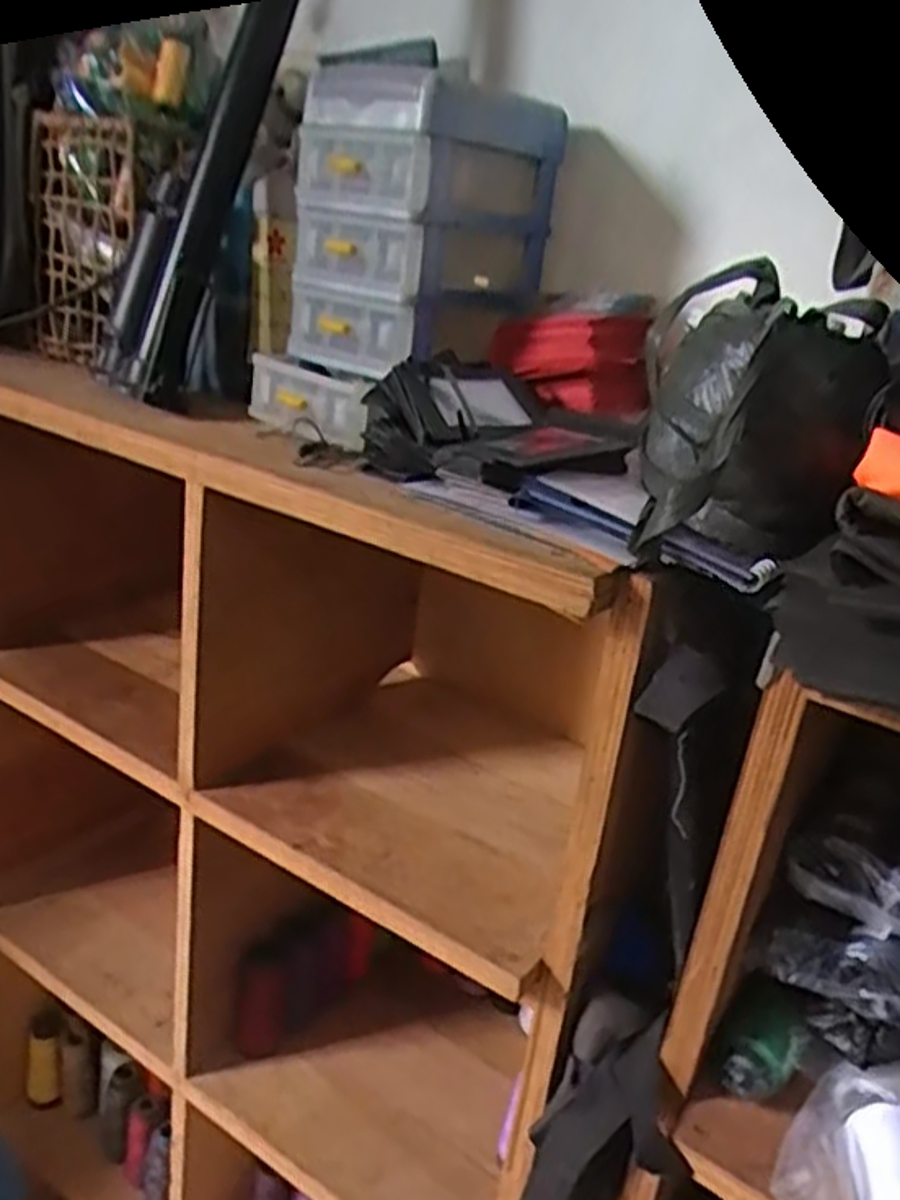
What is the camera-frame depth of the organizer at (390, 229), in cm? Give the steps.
Edge pixels: (429, 67), (356, 450)
Real size across the line of sight ≈ 31.9 cm
Size in pixels = sqrt((429 - 356)^2 + (450 - 67)^2) = 390 px
Focal length ≈ 960 px
Depth = focal length * real size / size in pixels = 960 * 31.9 / 390 = 78.5 cm
